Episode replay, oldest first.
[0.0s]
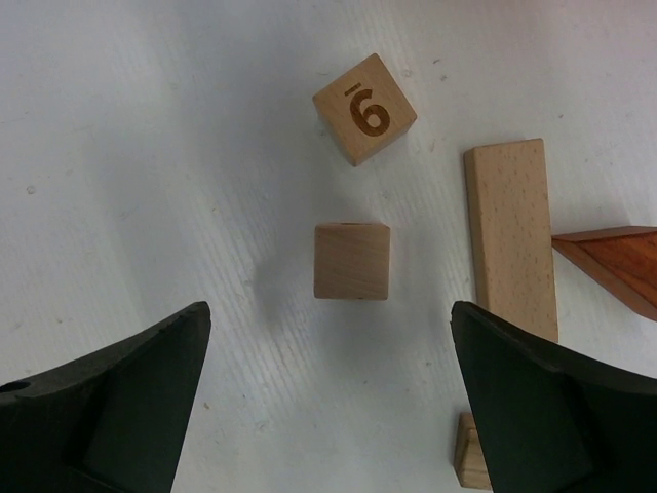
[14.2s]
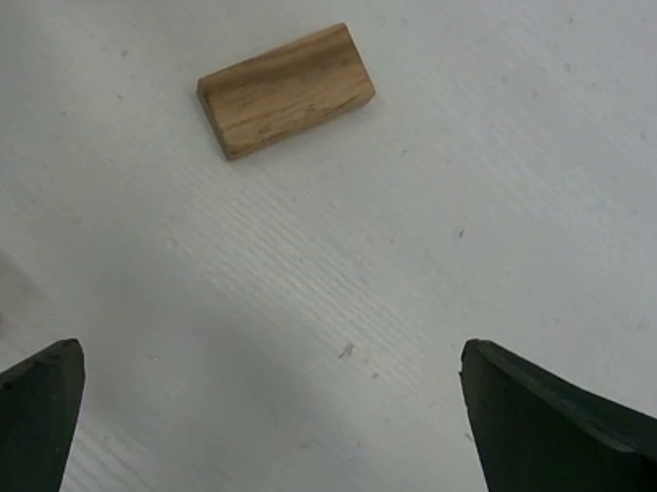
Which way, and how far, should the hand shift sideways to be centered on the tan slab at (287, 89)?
Should be 3mm to the right.

